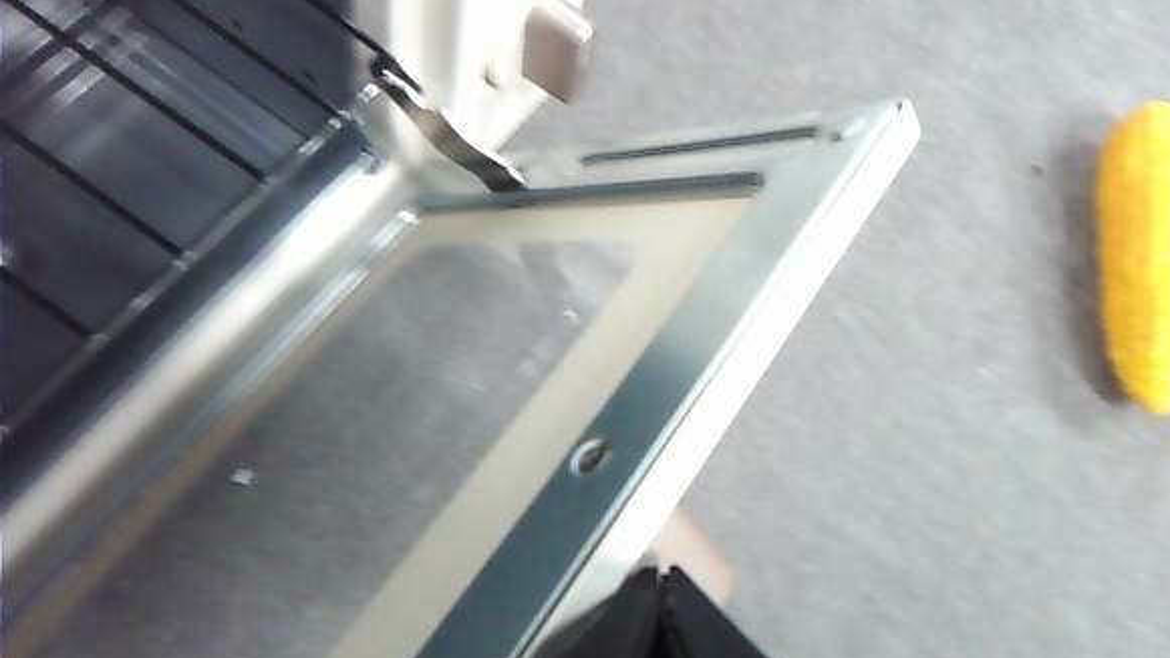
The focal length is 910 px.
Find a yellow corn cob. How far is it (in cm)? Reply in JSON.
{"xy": [1162, 254], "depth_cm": 34.7}
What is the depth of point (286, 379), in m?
0.284
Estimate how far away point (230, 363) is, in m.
0.253
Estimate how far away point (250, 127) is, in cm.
27.5
